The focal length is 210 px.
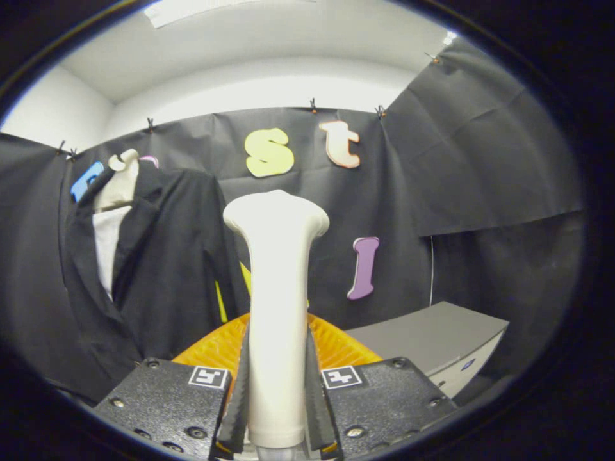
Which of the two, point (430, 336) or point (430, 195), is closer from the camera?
point (430, 336)

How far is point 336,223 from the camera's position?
2.666 feet

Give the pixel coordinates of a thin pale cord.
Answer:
(432,269)

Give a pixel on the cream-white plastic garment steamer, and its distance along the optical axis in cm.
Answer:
[277,308], 10.9 cm

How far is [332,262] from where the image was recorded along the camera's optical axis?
794 mm

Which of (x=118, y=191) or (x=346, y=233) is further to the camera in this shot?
(x=346, y=233)

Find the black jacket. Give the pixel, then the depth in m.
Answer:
[166,269], 0.250 m

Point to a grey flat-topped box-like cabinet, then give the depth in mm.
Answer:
[428,335], 364 mm

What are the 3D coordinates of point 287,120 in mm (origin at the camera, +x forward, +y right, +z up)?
(822, -76, 581)

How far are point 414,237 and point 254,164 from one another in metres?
0.773

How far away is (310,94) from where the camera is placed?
86.4 centimetres

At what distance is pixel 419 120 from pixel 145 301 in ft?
3.439

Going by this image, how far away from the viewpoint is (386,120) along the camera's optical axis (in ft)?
2.787

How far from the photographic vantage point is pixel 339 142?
84.1 cm

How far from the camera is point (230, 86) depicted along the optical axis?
0.884 meters

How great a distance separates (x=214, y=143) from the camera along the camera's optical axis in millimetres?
733

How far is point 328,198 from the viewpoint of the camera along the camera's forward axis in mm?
806

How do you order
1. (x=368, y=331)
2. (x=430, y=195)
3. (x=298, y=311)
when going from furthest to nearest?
(x=430, y=195) → (x=368, y=331) → (x=298, y=311)

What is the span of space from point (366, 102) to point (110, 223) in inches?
49.14

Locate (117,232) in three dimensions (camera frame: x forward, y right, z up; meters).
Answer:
(0.235, -0.315, -0.002)

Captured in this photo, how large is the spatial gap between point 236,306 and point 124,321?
20.6 centimetres
